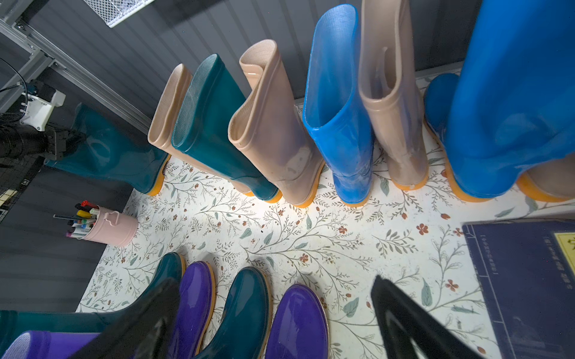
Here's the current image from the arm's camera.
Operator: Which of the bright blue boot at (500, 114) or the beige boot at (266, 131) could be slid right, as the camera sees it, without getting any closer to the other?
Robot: The bright blue boot
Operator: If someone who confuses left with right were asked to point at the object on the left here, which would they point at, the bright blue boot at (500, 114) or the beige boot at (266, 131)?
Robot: The bright blue boot
